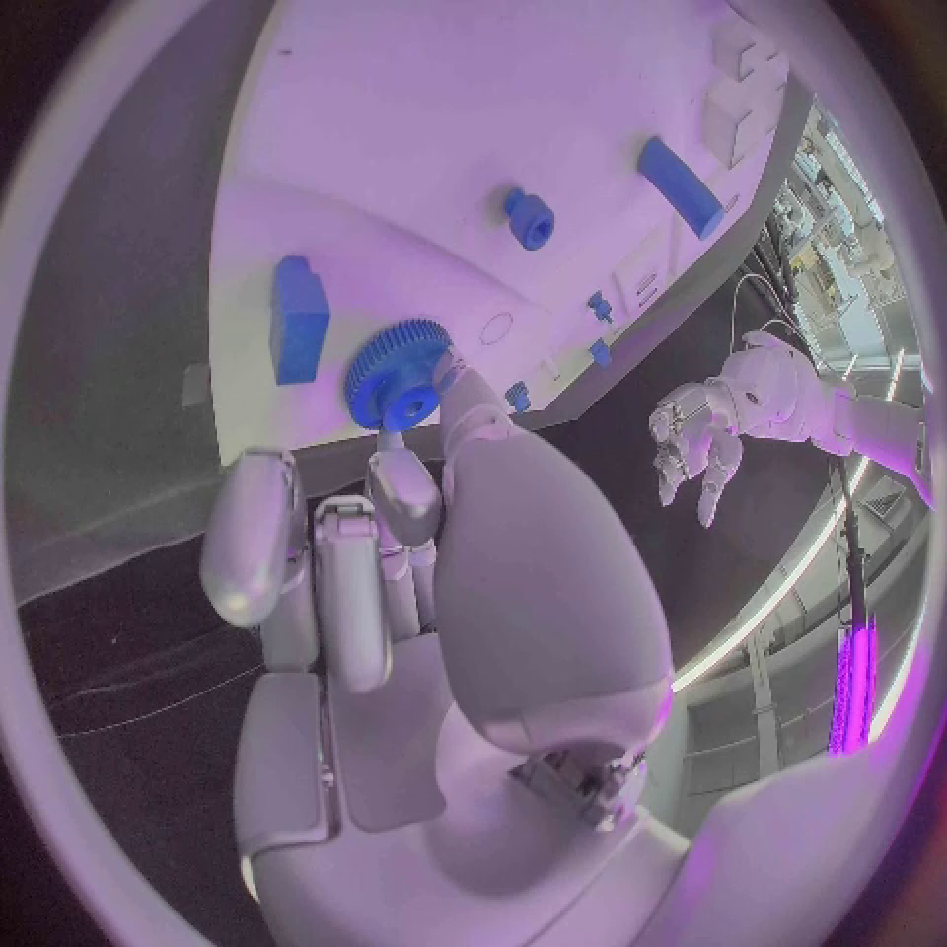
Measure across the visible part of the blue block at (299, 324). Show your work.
Actual size ≈ 2.9 cm
Edges: (299, 257), (299, 381)
Size in the image = 381 - 257 = 124 px
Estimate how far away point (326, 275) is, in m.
0.07
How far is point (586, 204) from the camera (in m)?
0.09
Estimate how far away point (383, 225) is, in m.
0.07
